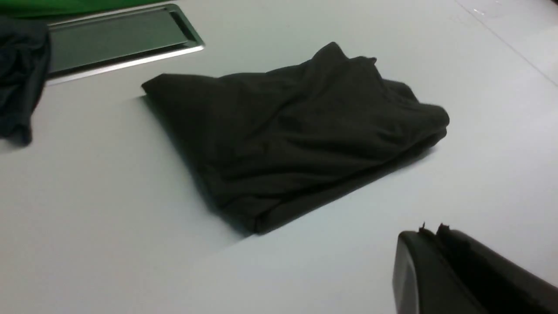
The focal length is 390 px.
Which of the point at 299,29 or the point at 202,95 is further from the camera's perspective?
the point at 299,29

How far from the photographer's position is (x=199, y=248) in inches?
17.69

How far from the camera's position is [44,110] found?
518 mm

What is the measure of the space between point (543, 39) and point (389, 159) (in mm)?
589

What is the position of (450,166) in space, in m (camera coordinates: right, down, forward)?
(0.254, 0.007, 0.590)

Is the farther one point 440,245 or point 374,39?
point 374,39

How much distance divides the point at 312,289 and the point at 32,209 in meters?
0.327

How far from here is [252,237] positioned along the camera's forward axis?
1.536 feet

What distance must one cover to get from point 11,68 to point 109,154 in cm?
16.5

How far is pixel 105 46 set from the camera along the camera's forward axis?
60.2cm

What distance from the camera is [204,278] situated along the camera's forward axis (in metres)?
0.430

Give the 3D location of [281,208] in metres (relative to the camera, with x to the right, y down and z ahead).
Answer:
(0.001, 0.057, 0.477)

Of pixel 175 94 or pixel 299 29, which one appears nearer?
pixel 175 94

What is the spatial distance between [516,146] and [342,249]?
37.0cm

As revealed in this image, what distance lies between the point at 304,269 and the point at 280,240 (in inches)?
1.74

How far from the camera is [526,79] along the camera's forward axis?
29.96 inches

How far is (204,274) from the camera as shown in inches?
17.02

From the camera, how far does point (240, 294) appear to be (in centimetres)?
42.6

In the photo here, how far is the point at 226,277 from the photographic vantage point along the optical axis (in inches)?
17.09

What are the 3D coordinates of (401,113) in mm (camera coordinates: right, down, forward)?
(179, -72, 586)

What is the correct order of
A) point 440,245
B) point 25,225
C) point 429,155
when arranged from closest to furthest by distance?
point 440,245 → point 25,225 → point 429,155

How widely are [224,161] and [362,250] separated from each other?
0.201m

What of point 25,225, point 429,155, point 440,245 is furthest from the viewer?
point 429,155
